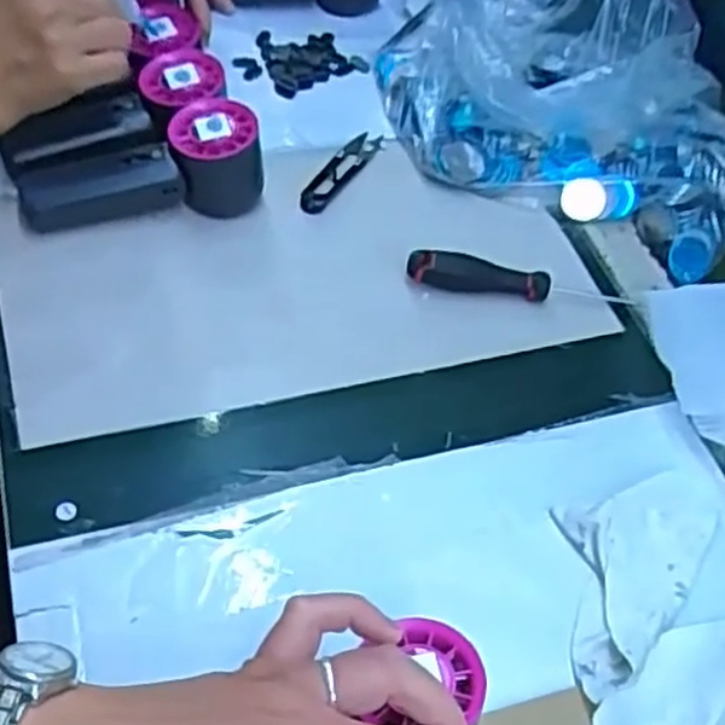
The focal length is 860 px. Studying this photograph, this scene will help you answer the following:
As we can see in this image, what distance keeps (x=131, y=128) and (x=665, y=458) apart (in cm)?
40.4

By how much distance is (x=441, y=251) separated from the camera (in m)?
0.570

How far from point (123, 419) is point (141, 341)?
59mm

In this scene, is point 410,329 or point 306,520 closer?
point 306,520

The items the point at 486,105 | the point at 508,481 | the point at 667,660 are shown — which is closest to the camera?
the point at 667,660

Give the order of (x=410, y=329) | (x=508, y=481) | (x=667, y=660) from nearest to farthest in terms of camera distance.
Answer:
(x=667, y=660) → (x=508, y=481) → (x=410, y=329)

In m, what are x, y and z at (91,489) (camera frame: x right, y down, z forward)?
(-0.145, 0.069, 0.447)

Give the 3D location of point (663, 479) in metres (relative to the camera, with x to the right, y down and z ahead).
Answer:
(0.170, 0.067, 0.486)

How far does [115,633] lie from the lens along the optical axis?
39.9 centimetres

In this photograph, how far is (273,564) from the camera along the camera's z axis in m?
0.432

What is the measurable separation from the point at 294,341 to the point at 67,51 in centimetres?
20.8

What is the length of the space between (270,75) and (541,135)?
22.0 centimetres

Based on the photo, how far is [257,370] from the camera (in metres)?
0.514

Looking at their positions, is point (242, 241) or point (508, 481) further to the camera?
point (242, 241)

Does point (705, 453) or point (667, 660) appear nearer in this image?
point (667, 660)

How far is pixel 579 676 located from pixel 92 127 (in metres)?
0.464

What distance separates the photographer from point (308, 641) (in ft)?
1.045

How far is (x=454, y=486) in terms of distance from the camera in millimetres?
476

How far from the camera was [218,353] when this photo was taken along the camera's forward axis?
51.9cm

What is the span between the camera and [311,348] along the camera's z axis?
0.530m

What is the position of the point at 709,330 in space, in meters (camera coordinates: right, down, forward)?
(0.210, -0.017, 0.538)

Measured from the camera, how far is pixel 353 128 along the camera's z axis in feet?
2.188

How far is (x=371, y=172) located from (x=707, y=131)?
9.76 inches
